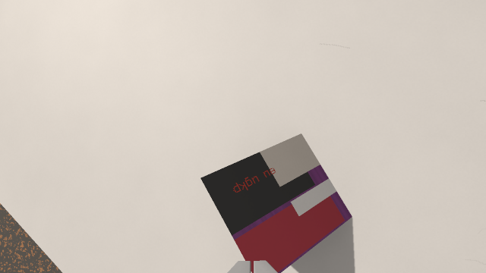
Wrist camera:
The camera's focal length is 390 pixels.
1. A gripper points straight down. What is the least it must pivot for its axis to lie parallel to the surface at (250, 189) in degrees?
39
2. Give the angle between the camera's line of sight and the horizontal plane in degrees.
76
